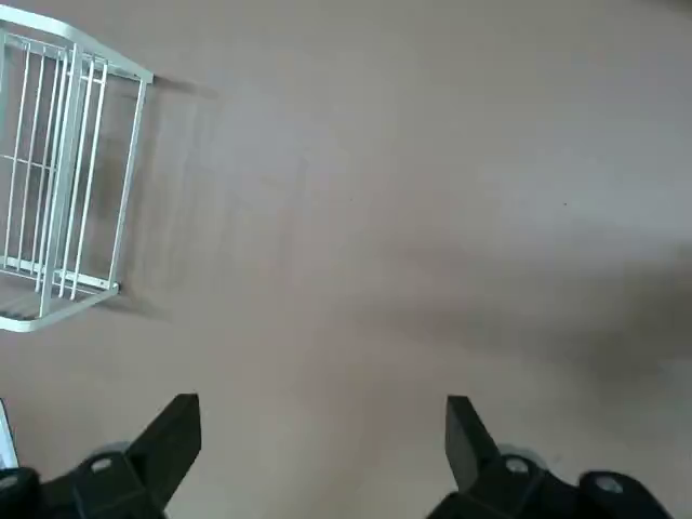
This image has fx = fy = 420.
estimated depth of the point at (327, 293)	60.9 centimeters
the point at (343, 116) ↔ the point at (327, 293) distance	24.8 centimeters
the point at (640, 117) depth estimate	56.1 centimeters
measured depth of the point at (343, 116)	56.8 centimeters
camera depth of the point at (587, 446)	64.1 centimeters
